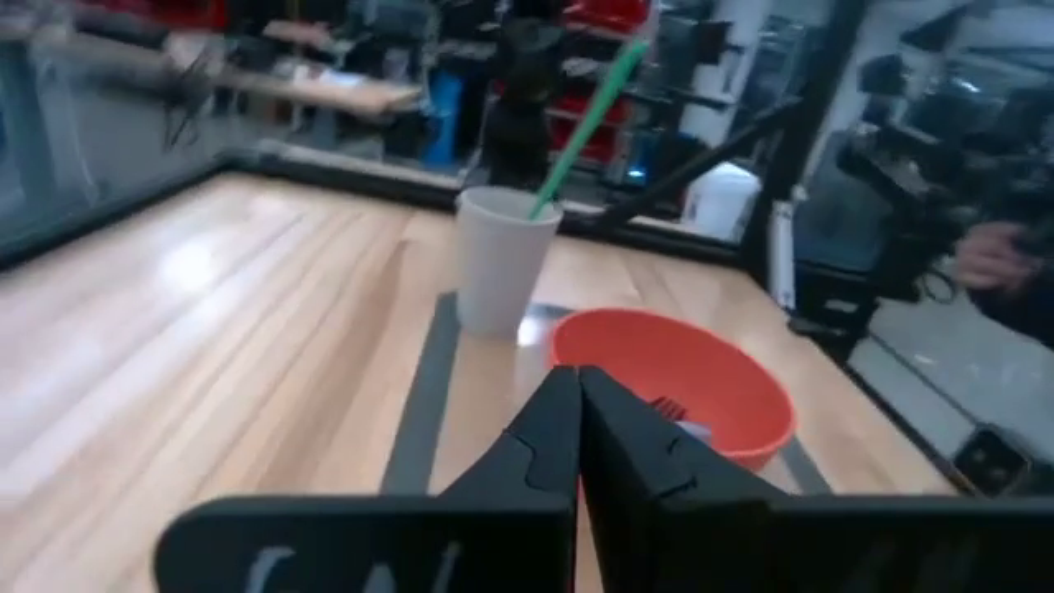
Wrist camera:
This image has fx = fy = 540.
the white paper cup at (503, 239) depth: 40.9 cm
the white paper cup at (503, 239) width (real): 6.8 cm
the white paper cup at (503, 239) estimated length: 12.7 cm
